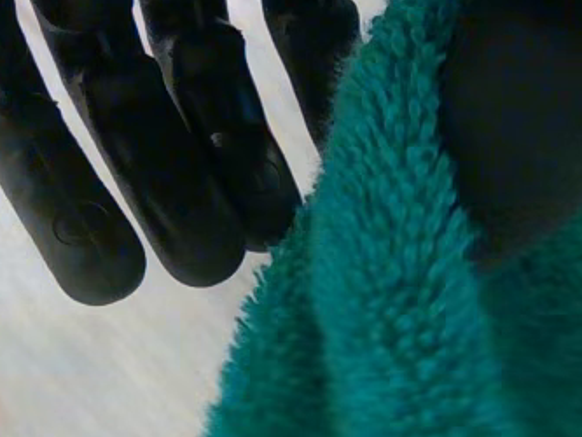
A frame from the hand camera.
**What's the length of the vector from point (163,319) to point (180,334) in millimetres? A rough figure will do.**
Best guess: 21mm.

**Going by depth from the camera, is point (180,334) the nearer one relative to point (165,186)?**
no

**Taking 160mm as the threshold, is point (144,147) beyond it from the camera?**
no

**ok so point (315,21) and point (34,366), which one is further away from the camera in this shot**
Looks like point (34,366).

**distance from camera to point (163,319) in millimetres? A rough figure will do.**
I'd estimate 600mm.

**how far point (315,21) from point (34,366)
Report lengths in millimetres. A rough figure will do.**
I'd say 500mm.

